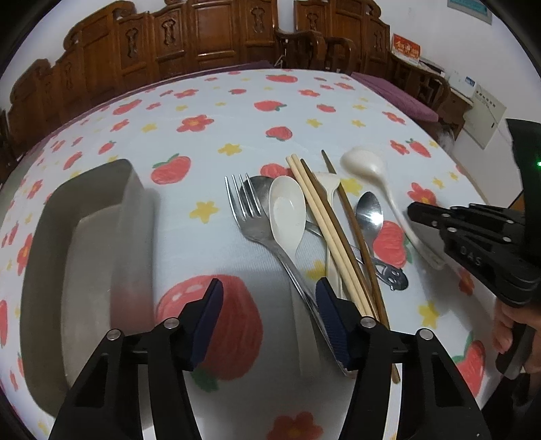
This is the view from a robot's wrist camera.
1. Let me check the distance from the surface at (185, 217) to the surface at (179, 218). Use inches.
0.2
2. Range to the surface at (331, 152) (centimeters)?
23.7
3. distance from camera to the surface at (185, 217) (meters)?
0.177
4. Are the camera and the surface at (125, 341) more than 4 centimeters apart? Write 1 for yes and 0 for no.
1
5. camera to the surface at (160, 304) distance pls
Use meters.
0.133
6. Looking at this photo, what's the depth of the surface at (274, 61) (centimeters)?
88.2
